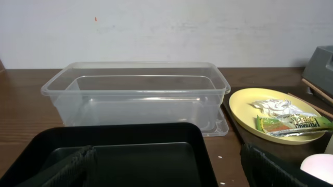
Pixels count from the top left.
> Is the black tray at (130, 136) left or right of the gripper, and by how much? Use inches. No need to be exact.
left 3 in
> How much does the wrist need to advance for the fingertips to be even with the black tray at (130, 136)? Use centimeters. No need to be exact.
approximately 17 cm
